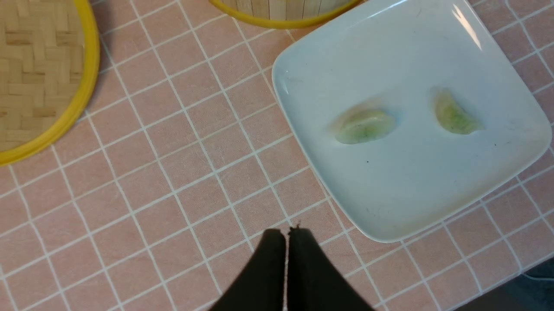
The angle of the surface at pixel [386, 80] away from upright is 89°.
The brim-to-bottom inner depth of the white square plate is 15 mm.
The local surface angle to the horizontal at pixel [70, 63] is 12°.
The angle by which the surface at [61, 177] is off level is 0°.
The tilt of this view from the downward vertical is 9°.
